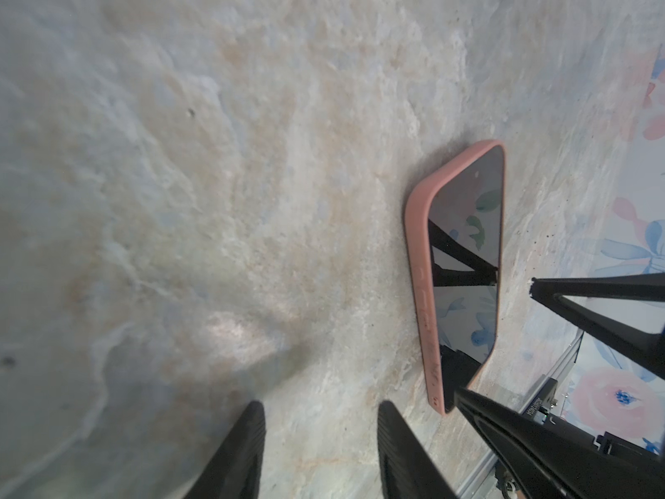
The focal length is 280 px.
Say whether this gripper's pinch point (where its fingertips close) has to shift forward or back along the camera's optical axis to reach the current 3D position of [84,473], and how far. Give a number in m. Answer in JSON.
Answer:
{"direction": "back", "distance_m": 0.028}

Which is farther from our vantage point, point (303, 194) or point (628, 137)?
point (628, 137)

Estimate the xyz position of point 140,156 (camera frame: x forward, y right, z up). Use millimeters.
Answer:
(60, -42, 19)

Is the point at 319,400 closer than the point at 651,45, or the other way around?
the point at 319,400

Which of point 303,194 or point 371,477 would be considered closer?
point 303,194

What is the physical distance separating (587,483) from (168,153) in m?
0.17

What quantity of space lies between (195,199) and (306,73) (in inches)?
1.85

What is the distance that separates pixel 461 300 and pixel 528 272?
15.2cm

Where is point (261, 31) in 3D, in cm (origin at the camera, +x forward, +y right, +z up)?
(7.2, -1.8, 5.2)

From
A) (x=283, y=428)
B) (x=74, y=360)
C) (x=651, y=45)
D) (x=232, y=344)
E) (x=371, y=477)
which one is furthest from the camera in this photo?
(x=651, y=45)

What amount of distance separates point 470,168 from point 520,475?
136mm

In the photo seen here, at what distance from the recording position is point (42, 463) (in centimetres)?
5.8

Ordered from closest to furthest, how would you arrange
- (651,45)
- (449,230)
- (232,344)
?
(232,344)
(449,230)
(651,45)

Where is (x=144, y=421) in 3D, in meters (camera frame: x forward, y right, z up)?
(0.071, -0.050, -0.043)

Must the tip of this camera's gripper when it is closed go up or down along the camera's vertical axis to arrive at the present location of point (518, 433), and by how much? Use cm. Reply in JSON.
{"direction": "down", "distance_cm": 2.2}

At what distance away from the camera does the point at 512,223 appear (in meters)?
0.21

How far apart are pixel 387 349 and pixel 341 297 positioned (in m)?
0.05

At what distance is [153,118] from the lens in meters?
0.06

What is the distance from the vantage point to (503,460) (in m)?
0.14

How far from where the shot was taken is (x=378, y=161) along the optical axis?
109 mm

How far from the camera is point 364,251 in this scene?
0.373 ft

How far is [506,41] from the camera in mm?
152

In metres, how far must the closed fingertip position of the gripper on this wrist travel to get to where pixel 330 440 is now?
0.04

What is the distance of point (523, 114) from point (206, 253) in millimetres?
209

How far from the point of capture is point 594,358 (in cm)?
59.0

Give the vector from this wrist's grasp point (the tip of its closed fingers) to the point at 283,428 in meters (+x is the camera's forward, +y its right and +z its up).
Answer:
(0.012, -0.014, -0.011)

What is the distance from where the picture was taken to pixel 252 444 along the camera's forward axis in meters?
0.08
